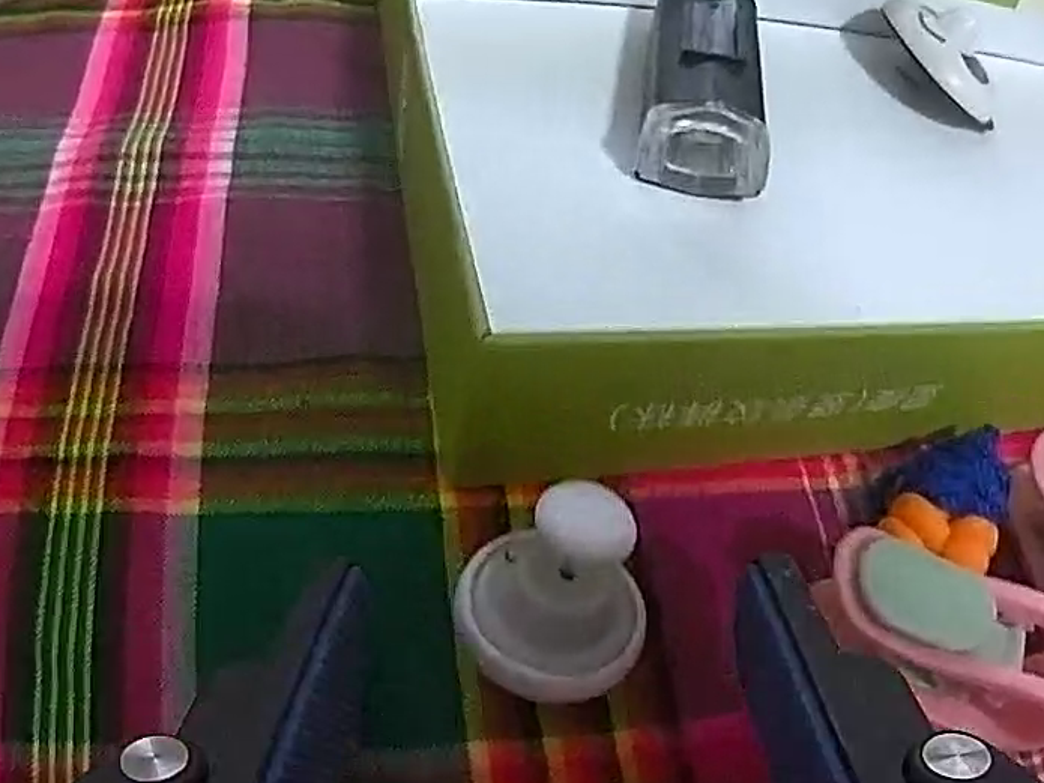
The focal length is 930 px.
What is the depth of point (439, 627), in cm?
12.6
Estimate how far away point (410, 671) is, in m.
0.121
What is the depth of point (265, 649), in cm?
11.8
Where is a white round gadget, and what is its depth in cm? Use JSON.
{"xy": [547, 606], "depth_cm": 11.4}
